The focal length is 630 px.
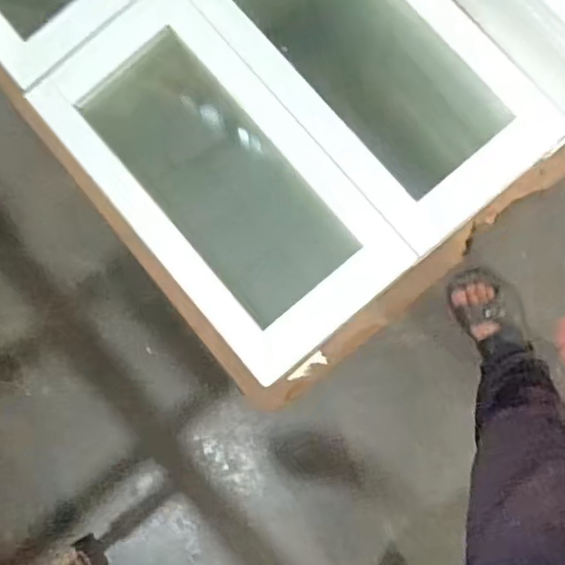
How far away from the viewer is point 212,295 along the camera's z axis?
87.0 cm

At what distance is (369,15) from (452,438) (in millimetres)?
763

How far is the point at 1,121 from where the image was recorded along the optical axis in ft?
4.615

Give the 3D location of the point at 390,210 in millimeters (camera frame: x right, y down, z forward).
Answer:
(149, -99, 870)

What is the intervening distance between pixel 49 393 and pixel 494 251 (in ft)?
3.123

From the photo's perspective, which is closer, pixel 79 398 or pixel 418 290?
pixel 418 290

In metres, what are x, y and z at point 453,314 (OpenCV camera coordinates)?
(0.318, 0.060, 1.166)

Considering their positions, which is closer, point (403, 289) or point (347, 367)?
point (403, 289)

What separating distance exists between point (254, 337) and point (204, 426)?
459mm

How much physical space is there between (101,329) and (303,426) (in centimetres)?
46.2

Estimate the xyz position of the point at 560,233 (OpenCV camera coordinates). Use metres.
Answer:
(0.547, -0.095, 1.241)

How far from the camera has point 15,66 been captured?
0.970 metres

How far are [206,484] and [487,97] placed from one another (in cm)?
86.7

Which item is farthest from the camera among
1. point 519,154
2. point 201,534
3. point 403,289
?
point 201,534

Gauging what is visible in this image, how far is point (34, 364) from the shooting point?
4.339 feet

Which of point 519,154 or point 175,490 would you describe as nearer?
point 519,154

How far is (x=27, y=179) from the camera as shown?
4.504ft

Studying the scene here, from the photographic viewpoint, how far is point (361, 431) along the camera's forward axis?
4.042 feet

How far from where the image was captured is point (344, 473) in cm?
122.6

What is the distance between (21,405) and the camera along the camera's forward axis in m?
1.318

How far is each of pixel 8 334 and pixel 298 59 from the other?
2.778ft

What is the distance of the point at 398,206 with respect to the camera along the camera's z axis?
869 mm

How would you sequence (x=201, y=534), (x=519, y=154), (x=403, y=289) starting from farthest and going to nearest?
(x=201, y=534) → (x=403, y=289) → (x=519, y=154)
